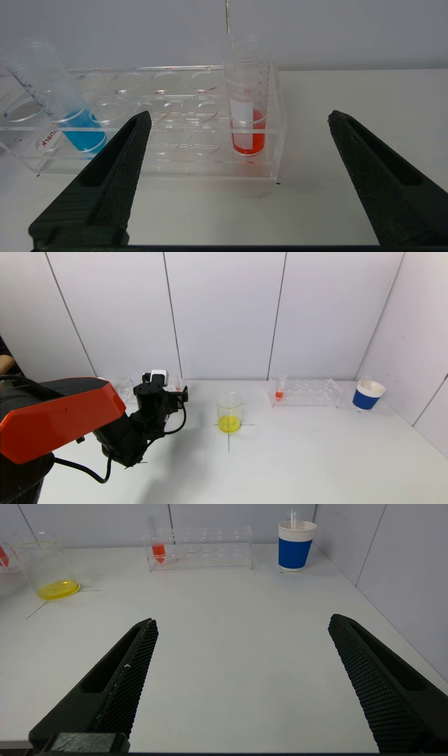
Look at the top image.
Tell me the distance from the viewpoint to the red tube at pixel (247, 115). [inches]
6.1 inches
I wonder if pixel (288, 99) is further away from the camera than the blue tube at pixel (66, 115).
yep
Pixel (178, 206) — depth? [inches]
8.7 inches
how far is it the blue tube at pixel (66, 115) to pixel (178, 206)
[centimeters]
12.8 centimeters
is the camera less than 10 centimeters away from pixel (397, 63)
nope
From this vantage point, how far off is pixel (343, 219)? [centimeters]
20.4 centimeters
